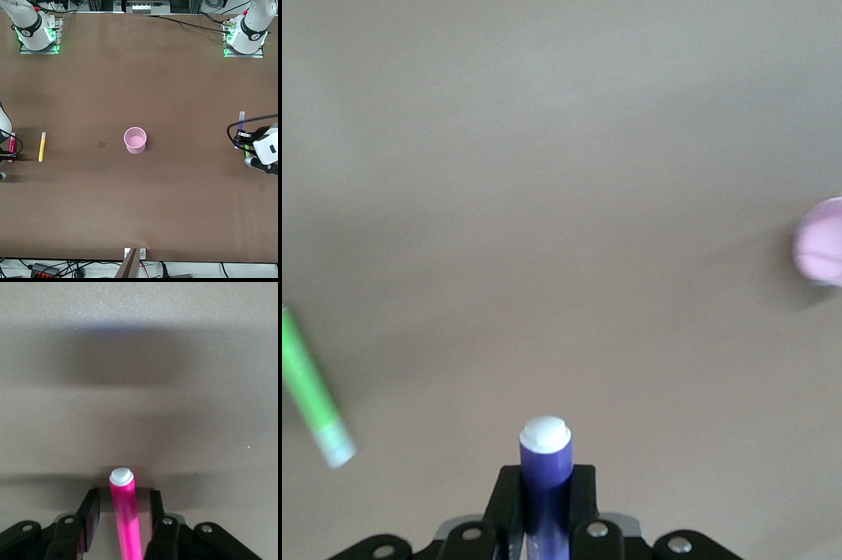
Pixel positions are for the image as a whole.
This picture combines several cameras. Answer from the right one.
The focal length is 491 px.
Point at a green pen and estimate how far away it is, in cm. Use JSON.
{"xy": [303, 386], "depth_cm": 36.1}
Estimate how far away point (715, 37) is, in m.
0.384
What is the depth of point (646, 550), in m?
0.117
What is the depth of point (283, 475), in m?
0.382
